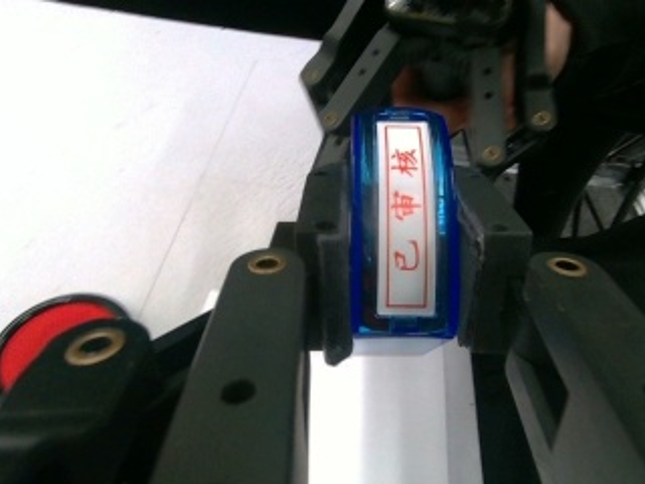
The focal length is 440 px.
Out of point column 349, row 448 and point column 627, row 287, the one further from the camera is point column 627, row 287.
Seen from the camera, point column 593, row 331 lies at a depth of 5.9 cm.
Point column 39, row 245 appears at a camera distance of 29.8 cm.
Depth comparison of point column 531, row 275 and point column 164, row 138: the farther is point column 164, row 138.
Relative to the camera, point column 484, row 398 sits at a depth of 24.3 cm.
